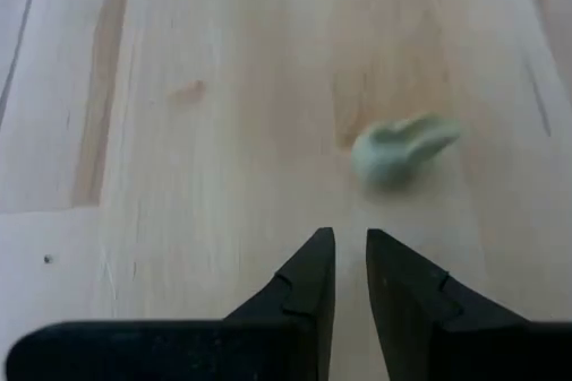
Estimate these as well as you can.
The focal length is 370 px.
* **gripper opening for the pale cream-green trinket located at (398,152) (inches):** 0.8
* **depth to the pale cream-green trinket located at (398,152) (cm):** 12.6
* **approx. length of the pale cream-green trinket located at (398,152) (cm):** 3.5
